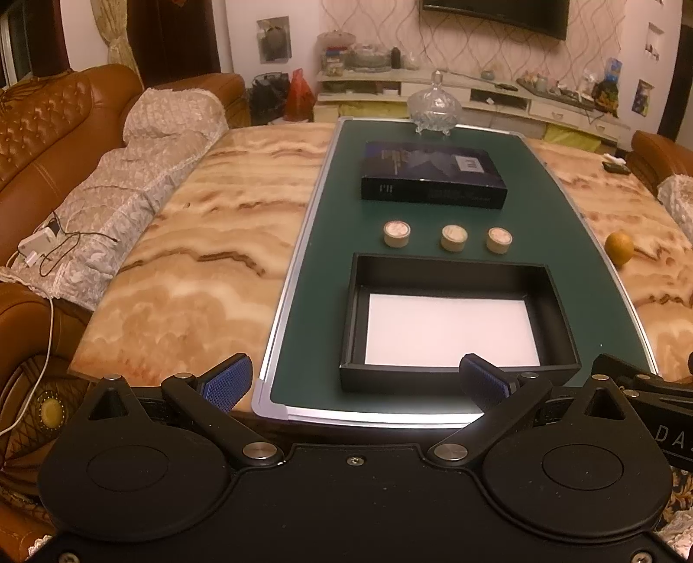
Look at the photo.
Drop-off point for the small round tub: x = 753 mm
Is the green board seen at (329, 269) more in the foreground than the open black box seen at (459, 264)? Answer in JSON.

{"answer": false}

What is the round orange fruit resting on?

The round orange fruit is resting on the marble-patterned table.

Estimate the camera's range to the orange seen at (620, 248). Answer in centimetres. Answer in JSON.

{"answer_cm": 45.5}

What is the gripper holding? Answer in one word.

Nothing

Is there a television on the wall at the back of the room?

Yes, part of a dark television is visible on the back wall.

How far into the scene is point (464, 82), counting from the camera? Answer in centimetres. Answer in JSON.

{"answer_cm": 179.8}

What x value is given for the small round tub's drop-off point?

753 mm

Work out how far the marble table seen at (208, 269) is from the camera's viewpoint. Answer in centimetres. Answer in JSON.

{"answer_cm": 49.3}

